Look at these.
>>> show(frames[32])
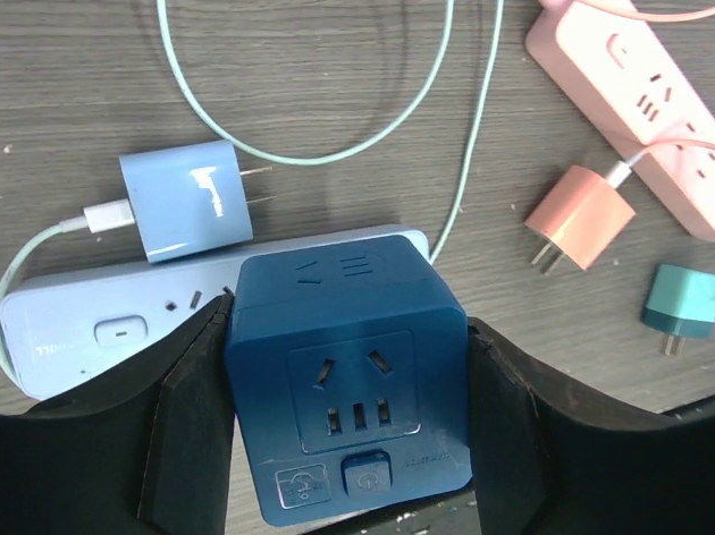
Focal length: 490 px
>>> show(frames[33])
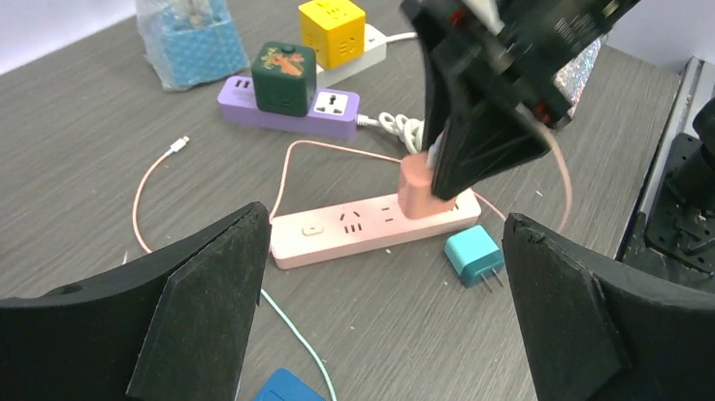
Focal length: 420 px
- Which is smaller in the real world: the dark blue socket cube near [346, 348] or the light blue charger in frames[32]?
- the light blue charger
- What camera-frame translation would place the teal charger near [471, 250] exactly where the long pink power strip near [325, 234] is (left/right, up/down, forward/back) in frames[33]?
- 13 cm to the left, then 2 cm up, then 1 cm back
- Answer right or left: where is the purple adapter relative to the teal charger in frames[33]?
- left
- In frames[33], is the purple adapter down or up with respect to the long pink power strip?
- up
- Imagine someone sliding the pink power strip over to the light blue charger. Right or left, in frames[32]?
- left
